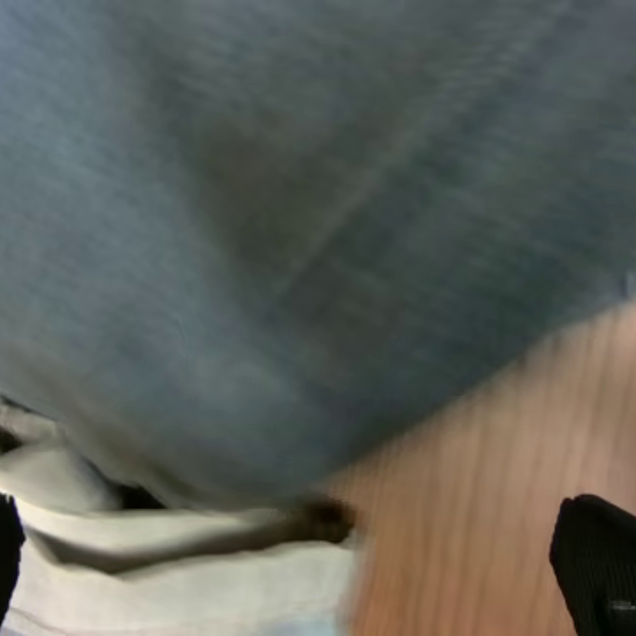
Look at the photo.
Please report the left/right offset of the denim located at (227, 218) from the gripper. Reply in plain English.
I need to move sideways to line up with the denim located at (227, 218), and the move is 0.8 inches to the left.
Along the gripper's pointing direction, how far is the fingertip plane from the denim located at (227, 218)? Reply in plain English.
Only counting the approach direction, the denim located at (227, 218) is forward of the fingertip plane by 4.9 inches.
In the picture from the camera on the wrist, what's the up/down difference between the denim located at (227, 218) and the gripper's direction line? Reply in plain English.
Measured in the wrist cam image, the denim located at (227, 218)'s vertical distance from the end effector's aim line is 0.7 inches up.
